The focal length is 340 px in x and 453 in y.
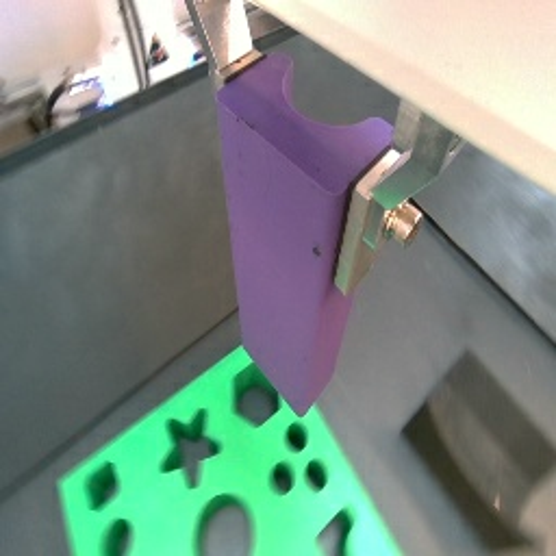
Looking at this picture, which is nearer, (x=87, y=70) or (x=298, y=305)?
(x=298, y=305)

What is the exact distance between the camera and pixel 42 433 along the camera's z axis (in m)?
0.351

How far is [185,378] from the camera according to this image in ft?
1.329

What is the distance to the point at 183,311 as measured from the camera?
1.343 ft

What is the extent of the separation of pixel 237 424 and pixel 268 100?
0.848 ft

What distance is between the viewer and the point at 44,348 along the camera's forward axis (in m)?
0.345

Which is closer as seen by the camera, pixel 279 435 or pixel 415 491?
pixel 279 435

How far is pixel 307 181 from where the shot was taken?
4.53 inches

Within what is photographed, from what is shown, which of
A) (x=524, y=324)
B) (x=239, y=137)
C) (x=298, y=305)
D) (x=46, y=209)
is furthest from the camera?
(x=524, y=324)

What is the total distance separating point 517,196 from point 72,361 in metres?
0.572

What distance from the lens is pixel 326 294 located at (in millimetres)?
148

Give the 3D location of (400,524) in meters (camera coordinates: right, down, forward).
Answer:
(0.132, 0.188, 0.345)

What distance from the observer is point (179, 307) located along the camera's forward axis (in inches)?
15.98

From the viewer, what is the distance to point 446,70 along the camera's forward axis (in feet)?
0.211

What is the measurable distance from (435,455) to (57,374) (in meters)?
0.402

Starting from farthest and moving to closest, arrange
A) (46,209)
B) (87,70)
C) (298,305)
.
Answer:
1. (87,70)
2. (46,209)
3. (298,305)

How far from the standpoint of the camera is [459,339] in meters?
0.440

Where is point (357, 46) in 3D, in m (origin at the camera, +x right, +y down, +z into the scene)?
(0.019, -0.039, 0.074)

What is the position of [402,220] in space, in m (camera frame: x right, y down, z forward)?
(0.041, -0.014, 0.105)

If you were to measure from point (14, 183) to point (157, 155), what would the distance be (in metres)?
0.136

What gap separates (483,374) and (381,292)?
141 millimetres

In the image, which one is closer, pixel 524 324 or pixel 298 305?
pixel 298 305

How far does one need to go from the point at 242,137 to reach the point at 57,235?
29.2 cm
